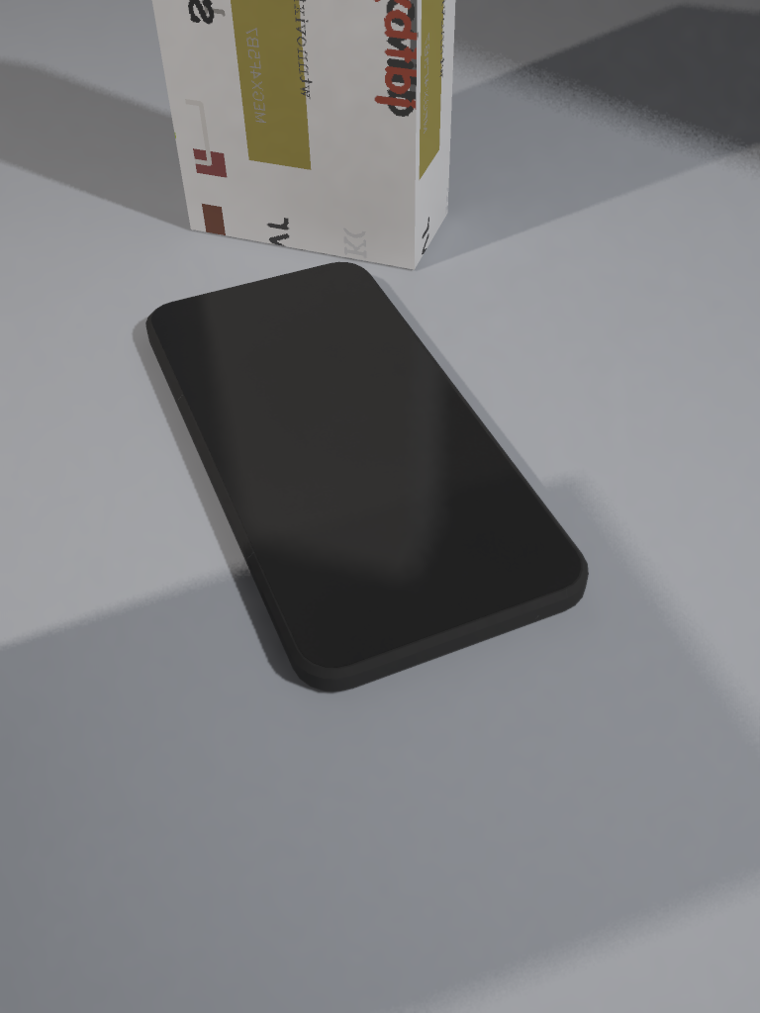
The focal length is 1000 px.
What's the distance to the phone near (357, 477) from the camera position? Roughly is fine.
around 10 inches

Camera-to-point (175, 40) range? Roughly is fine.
around 12 inches

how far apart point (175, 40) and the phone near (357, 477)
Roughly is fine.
around 6 inches

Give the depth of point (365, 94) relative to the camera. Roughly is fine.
around 12 inches

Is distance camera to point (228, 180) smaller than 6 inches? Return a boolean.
false

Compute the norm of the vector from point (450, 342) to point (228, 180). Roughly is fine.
around 4 inches

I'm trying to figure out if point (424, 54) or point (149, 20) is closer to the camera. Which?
point (424, 54)

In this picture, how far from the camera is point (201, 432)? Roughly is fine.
around 11 inches

